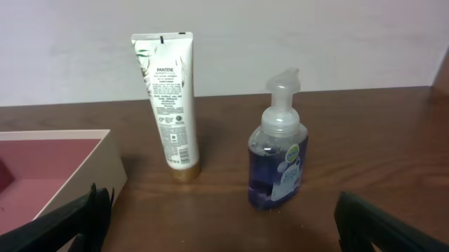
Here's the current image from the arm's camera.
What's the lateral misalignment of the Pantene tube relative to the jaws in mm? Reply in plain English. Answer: About 68 mm to the left.
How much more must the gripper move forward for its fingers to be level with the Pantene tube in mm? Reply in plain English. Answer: Looks like 199 mm.
